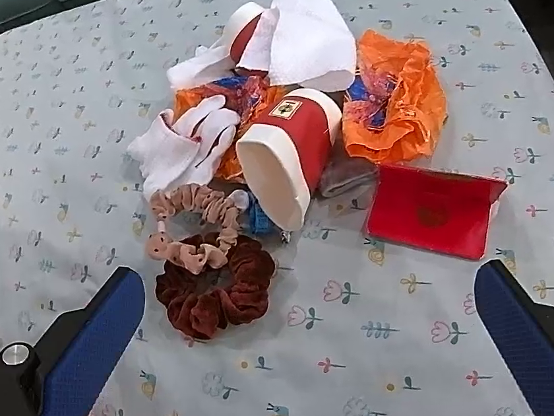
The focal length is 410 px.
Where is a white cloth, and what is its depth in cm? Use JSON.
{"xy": [183, 144], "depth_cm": 32.6}
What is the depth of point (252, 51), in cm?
34.6
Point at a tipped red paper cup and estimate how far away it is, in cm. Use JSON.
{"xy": [288, 153], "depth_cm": 24.8}
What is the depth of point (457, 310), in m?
0.245
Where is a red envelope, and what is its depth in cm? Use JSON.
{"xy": [429, 210], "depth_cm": 29.1}
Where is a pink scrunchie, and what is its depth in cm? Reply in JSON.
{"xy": [192, 219], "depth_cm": 31.7}
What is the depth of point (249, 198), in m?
0.310
